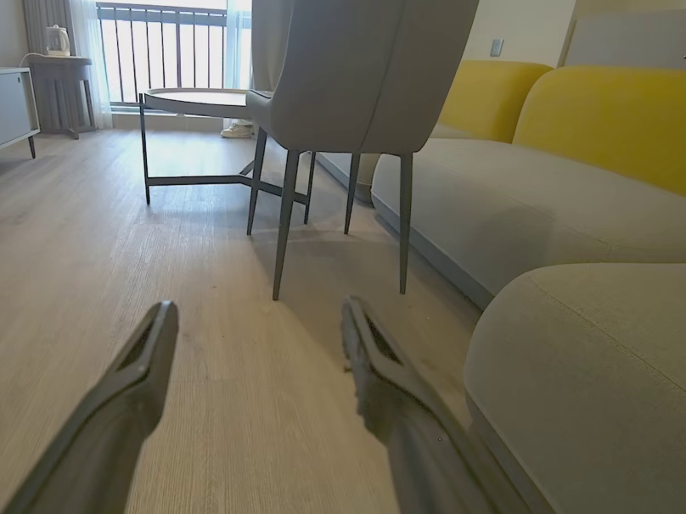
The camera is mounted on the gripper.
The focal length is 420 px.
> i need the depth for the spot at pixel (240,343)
96.7 cm
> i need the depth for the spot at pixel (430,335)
110.7 cm
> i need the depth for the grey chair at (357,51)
91.0 cm
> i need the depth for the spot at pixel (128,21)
327.6 cm
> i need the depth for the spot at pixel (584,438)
53.7 cm
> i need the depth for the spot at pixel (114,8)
317.8 cm
